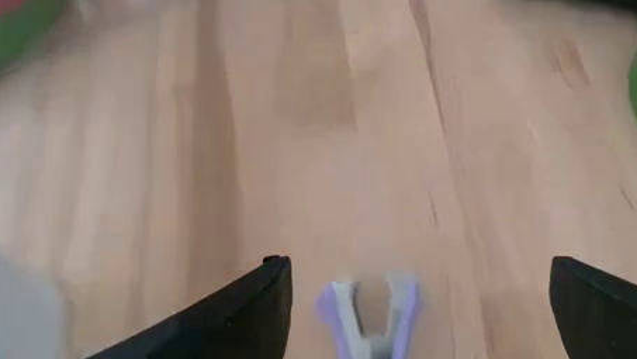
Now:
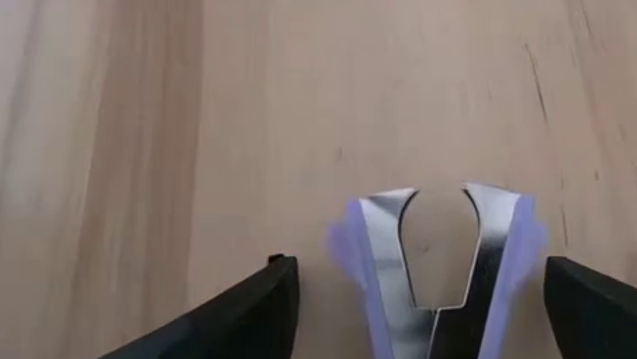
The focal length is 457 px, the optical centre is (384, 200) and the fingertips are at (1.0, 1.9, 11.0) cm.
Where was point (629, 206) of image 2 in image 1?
[483, 271]
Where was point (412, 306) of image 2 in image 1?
[361, 337]
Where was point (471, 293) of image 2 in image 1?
[390, 331]
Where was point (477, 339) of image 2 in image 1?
[391, 354]
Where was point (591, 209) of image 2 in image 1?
[462, 275]
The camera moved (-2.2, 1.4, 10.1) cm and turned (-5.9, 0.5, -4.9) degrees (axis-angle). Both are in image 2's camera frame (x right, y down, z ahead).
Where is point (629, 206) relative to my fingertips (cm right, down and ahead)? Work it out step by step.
Match in image 1: (483, 271)
Lens distortion: small
Corrected for the turn = (483, 271) rotated by (5.9, -0.5, 4.9) degrees = (473, 231)
Disparity in x = 473 - 629 = -156 px
Pixels from centre = 473 - 384 = 89 px
Depth = (focal length * move right - pixels from centre * move ahead) / disparity = (457 * (-2.2) - 89 * 10.1) / (-156) = (-1005.4 - 898.9) / (-156) = -1904.3 / (-156) = 12.2 cm
Right of the camera = (x - centre x) * depth / focal length = (629 - 384) * 12.2 / 457 = 6.5 cm
Down from the camera = (y - centre y) * depth / focal length = (206 - 200) * 12.2 / 457 = 0.2 cm
From the fingertips = (right, down, depth) - fingertips = (6.5, 0.2, 12.2) - (1.0, 1.9, 11.0) = (5.5, -1.7, 1.2) cm
If I closed now, would that point be between the fingertips? no
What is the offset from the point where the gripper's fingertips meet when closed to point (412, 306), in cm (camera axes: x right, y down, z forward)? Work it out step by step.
Match in image 1: (361, 337)
Lens distortion: small
Corrected for the turn = (361, 337) rotated by (5.9, -0.5, 4.9) degrees = (348, 285)
Disparity in x = 348 - 412 = -64 px
Pixels from centre = 348 - 384 = -36 px
Depth = (focal length * move right - pixels from centre * move ahead) / disparity = (457 * (-2.2) - (-36) * 10.1) / (-64) = (-1005.4 - (-363.6)) / (-64) = -641.8 / (-64) = 10.0 cm
Right of the camera = (x - centre x) * depth / focal length = (412 - 384) * 10.0 / 457 = 0.6 cm
Down from the camera = (y - centre y) * depth / focal length = (306 - 200) * 10.0 / 457 = 2.3 cm
From the fingertips = (right, down, depth) - fingertips = (0.6, 2.3, 10.0) - (1.0, 1.9, 11.0) = (-0.4, 0.4, -1.0) cm
If I closed now, would that point be between the fingertips? yes
